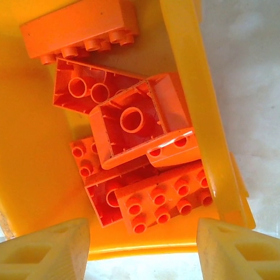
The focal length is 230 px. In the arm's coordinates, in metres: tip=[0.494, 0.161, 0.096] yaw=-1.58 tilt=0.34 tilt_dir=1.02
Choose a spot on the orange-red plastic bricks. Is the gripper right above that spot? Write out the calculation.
Orange-red plastic bricks: at (130, 122)
Where the gripper would land: (167, 177)
Gap right in the picture ≈ -0.017 m
Gap up in the picture ≈ 0.036 m
Picture right, in the arm's axes = (cos(yaw), sin(yaw)) = (cos(-1.58), sin(-1.58)) = (-0.009, -1.000)
Picture up, in the arm's axes = (-sin(yaw), cos(yaw)) = (1.000, -0.009)
Move = gap right × picture right + gap up × picture up = -0.017 × (-0.009, -1.000) + 0.036 × (1.000, -0.009) = (0.036, 0.017) m
Goal = tip + move = (0.494, 0.161) + (0.036, 0.017) = (0.530, 0.178) m
Length of the move = √(0.036² + 0.017²) = 0.040 m
Lined up (within 0.02 m)? 0.040 ≥ 0.02, so no
